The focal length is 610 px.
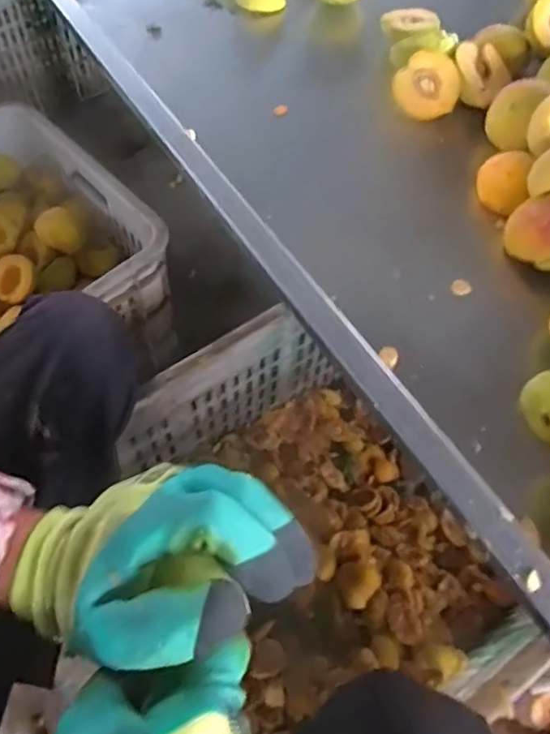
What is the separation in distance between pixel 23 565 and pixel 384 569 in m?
0.426

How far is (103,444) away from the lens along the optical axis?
43.2cm

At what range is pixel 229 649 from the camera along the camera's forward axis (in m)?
0.289

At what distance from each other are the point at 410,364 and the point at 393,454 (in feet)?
1.281

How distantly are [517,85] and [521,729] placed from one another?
0.569 metres

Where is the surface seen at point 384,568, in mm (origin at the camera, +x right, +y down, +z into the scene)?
(105, 197, 651)

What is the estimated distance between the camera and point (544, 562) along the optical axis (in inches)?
13.61

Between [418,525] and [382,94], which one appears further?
[418,525]

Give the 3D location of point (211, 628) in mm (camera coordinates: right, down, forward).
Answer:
(-27, 104, 259)

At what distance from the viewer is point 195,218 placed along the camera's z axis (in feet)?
3.543

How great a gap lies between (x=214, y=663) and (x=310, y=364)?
50.8 centimetres

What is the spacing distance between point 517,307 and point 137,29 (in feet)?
1.656

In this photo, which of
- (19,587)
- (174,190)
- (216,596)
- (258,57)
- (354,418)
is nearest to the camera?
(216,596)

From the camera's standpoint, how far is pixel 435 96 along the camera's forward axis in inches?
22.60

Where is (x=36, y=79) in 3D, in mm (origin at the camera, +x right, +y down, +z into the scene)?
(-477, -573, 1134)

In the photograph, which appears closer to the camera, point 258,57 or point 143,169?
point 258,57

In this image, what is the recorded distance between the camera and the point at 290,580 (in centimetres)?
59.8

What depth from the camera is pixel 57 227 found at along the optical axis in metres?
0.751

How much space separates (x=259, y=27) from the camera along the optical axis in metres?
0.672

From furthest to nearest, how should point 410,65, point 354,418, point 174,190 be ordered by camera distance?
point 174,190 > point 354,418 > point 410,65

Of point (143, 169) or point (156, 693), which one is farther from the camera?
point (143, 169)

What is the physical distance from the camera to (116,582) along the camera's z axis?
274mm

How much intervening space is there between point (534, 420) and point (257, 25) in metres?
0.527
